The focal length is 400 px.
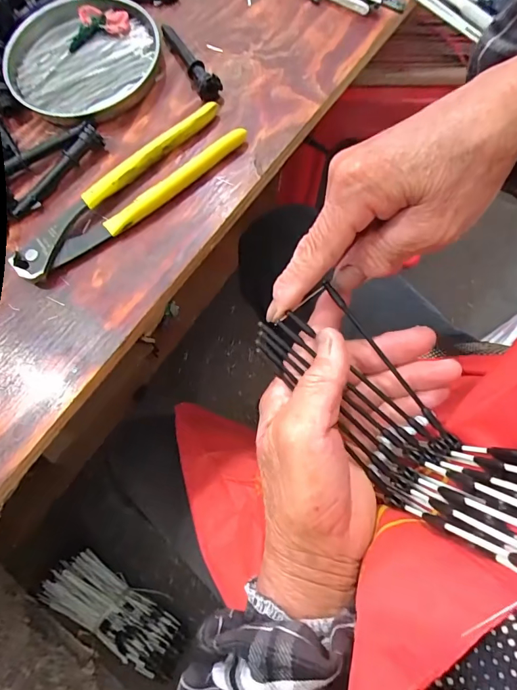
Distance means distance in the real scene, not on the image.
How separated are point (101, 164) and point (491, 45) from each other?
0.284 m

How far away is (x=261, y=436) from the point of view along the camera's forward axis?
0.690 ft

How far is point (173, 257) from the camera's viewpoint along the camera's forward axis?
0.307m

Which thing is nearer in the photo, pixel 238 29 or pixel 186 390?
pixel 238 29

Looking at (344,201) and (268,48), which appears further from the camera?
(268,48)

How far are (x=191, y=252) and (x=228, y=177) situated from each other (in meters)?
0.073

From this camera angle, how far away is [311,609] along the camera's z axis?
0.190 m

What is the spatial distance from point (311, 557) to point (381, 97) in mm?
714

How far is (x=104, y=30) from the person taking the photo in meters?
0.352

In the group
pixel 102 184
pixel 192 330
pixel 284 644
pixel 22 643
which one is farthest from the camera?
pixel 192 330

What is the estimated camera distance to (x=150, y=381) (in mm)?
981

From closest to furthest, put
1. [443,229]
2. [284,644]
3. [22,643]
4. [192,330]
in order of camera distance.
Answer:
[284,644] → [443,229] → [22,643] → [192,330]

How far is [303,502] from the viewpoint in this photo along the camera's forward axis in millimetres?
186

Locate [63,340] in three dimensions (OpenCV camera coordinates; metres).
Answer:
(-0.144, -0.004, 0.294)

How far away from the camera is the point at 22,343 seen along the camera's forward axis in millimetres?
294

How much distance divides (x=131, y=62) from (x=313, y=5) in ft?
0.568

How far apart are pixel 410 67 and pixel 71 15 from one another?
52.7cm

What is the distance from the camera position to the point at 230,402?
97.5cm

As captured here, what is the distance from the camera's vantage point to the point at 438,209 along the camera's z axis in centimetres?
18.5

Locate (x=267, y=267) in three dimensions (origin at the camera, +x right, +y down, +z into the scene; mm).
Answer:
(11, -96, 497)

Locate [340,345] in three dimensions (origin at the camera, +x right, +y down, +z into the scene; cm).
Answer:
(4.3, 0.1, 21.0)

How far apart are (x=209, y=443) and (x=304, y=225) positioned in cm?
29.5

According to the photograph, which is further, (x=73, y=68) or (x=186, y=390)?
(x=186, y=390)
